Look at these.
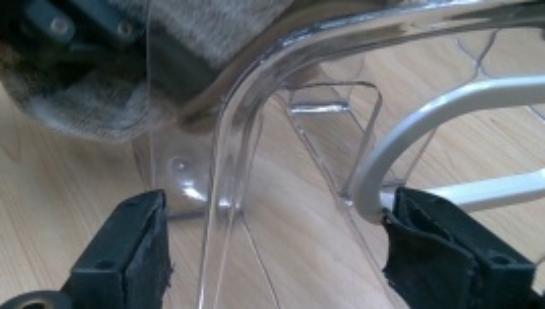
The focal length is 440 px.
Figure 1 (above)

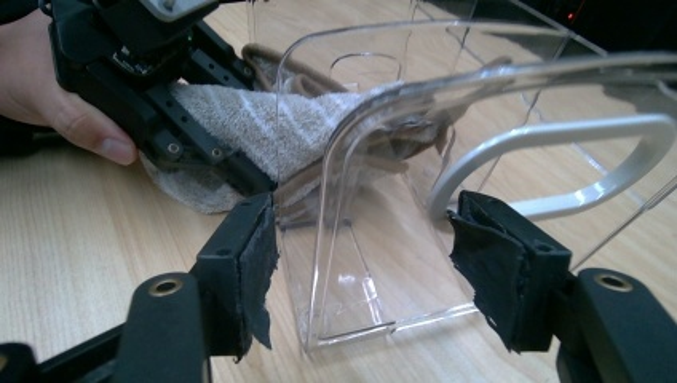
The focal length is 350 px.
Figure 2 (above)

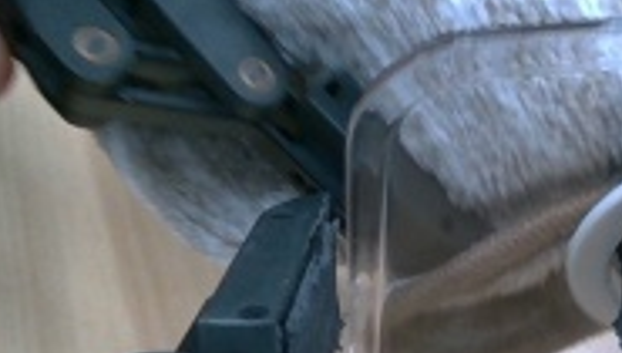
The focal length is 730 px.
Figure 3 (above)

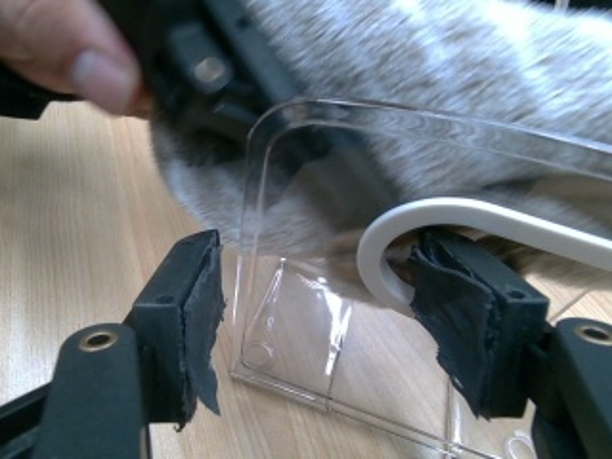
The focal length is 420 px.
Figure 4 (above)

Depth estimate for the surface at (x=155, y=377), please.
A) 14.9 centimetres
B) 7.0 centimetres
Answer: B)
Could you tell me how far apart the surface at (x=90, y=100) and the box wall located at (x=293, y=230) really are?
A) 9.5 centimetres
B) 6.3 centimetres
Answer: B)
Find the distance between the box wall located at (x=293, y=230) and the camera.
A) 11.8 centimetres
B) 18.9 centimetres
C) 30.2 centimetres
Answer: A)
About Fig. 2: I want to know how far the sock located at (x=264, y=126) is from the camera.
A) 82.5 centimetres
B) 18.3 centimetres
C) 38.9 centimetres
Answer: B)
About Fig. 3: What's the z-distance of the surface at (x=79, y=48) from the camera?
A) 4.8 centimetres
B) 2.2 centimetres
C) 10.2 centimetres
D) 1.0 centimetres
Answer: C)
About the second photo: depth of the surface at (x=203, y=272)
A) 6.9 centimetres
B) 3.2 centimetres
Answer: A)
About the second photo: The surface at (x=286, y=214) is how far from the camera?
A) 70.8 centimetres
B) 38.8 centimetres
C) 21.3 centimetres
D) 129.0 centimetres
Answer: C)
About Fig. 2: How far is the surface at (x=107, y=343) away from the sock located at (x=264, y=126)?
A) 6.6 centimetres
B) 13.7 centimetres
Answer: B)
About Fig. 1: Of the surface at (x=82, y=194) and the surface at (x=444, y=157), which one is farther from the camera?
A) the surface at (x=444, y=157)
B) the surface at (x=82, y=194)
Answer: A)
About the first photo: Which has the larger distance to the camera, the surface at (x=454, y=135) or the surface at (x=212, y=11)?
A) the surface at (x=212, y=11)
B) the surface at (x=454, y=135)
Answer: B)
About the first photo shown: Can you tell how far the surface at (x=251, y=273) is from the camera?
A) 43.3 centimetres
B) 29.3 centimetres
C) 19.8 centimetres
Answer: C)
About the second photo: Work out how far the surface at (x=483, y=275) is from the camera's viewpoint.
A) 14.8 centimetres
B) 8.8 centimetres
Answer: B)
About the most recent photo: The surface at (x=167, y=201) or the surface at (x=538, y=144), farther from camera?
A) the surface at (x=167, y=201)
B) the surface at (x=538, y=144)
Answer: A)
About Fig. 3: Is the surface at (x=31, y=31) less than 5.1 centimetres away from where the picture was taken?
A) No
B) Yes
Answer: A)
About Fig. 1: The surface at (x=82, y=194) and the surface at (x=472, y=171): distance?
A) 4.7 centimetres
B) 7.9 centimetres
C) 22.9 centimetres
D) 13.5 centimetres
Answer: C)
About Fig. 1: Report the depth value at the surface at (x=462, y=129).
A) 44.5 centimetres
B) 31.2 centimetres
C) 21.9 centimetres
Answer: B)
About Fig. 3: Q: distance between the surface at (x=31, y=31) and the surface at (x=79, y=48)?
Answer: 0.7 centimetres
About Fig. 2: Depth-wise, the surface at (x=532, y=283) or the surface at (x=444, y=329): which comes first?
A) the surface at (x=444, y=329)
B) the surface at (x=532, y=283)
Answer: B)
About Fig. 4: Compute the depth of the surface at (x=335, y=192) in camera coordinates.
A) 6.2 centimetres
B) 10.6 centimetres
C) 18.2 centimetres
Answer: B)
